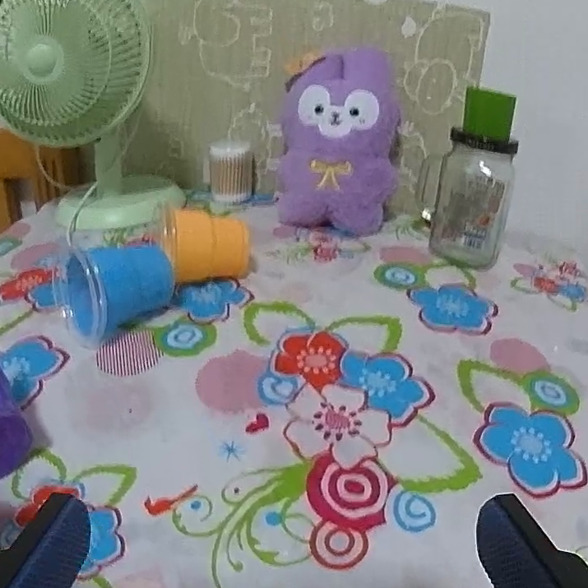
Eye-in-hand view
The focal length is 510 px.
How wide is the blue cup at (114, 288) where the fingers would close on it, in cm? 6.0 centimetres
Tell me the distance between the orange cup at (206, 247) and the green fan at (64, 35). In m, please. 0.275 metres
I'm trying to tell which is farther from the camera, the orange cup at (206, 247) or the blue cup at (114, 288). The orange cup
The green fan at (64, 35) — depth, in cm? 39.6 centimetres
